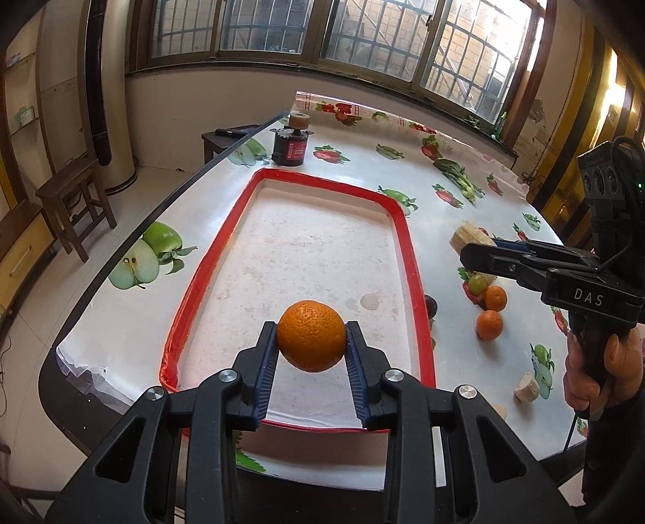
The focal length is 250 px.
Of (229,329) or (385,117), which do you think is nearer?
(229,329)

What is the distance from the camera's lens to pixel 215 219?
0.919 feet

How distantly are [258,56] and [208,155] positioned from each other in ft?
2.396

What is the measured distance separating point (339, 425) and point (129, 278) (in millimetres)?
225

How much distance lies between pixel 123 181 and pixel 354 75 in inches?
68.93

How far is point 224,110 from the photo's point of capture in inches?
50.99

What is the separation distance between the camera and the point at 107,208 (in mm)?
1091

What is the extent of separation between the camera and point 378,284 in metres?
0.262

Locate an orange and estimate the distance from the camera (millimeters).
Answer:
[311, 335], 105 millimeters

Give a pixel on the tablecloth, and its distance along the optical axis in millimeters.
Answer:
[463, 362], 213 millimeters

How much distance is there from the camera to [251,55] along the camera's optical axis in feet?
3.614

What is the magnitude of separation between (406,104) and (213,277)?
139.8 cm

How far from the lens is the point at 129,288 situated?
0.616ft

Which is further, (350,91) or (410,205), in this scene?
(350,91)

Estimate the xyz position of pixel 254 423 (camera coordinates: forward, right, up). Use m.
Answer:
(0.066, -0.018, -0.050)

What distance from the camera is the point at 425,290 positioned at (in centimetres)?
27.3

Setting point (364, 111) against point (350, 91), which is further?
point (350, 91)

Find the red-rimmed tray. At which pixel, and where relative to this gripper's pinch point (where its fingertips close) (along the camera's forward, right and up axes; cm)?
(404, 225), offset (17.5, 12.4, 8.6)

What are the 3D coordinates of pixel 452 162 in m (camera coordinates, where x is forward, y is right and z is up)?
(0.565, 0.396, 0.284)

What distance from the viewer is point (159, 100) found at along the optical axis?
4.035ft
